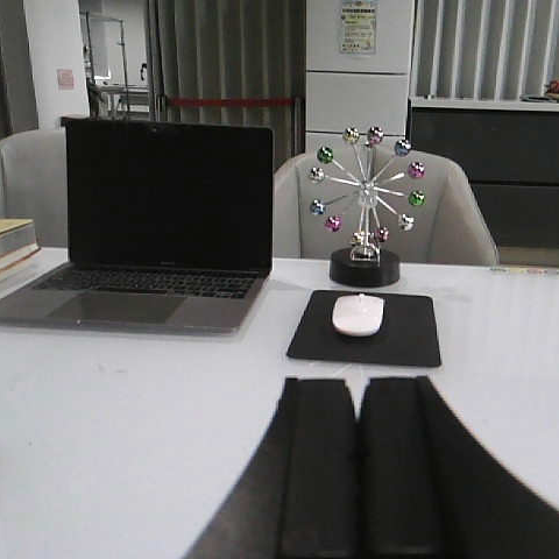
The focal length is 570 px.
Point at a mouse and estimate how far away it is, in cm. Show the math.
Pixel: (358, 313)
Edges: (332, 315), (382, 315)
Size in pixels = 382 - 332 = 50 px
Actual size ≈ 5.8 cm
Depth = focal length × actual size / size in pixels = 570 × 5.8 / 50 = 66.1 cm
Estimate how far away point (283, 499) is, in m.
0.080
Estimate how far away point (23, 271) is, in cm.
83.2
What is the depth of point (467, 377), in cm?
57.3
